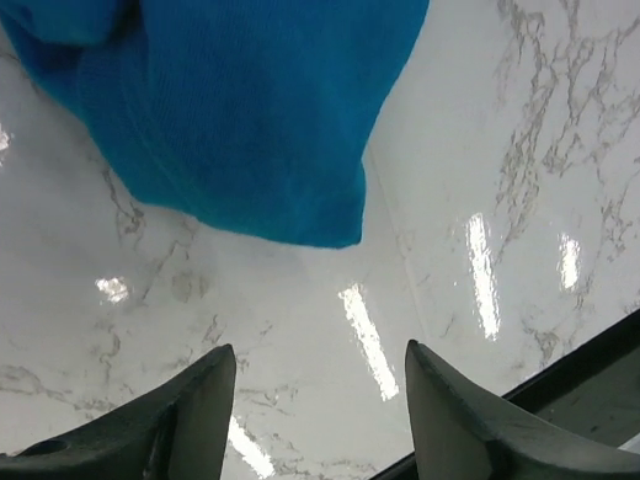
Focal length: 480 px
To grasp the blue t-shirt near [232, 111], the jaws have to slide left.
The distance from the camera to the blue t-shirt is 10.1 centimeters.
